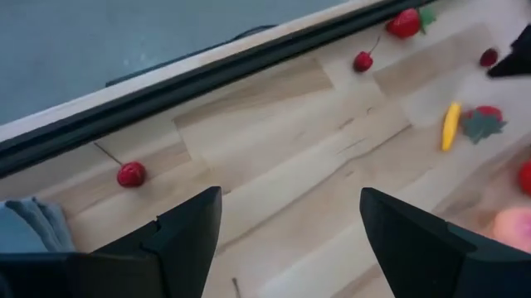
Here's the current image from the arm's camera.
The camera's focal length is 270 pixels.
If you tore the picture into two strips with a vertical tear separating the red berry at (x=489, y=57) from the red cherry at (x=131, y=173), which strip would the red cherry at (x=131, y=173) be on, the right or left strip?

left

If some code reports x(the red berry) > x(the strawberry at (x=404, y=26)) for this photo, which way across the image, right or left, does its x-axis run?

right

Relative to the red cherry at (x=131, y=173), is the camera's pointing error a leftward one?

no

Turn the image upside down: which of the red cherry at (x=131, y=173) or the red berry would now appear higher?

the red cherry

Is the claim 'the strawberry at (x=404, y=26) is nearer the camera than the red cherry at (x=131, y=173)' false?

yes

